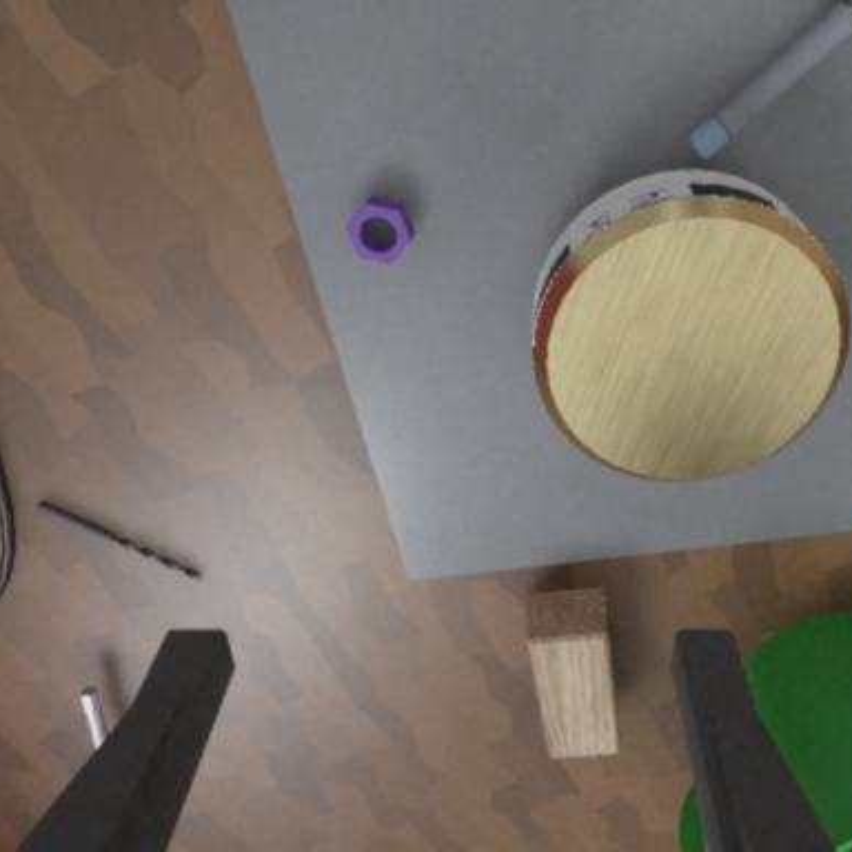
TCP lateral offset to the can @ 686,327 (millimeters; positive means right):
+53
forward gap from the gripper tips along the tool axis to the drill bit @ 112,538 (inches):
5.8
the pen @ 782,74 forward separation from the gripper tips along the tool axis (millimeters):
136
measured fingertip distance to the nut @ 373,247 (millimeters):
145
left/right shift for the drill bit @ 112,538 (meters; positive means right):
-0.139
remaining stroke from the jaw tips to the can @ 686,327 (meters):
0.108
